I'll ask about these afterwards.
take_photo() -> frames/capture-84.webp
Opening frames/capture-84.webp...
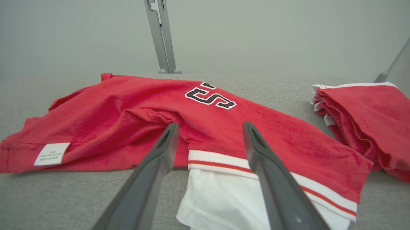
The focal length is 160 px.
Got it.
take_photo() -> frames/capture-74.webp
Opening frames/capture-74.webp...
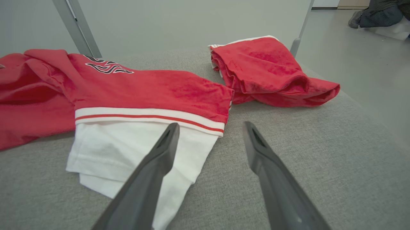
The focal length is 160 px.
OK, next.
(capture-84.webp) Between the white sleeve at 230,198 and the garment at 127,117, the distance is 13.6 cm.
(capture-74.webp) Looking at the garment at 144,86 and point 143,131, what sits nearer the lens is point 143,131.
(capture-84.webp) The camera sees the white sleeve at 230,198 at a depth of 13.0 cm.
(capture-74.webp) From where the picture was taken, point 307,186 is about 14.9 cm away.
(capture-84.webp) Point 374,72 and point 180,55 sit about 86.0 cm from each other.
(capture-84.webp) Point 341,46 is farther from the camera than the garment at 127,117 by 42.4 cm.
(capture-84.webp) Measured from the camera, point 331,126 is 22.2 cm away.
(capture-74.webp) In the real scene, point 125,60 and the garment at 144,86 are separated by 18.4 cm, point to point.
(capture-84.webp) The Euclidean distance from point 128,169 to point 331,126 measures 27.7 cm.
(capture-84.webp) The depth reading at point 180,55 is 67.1 cm.
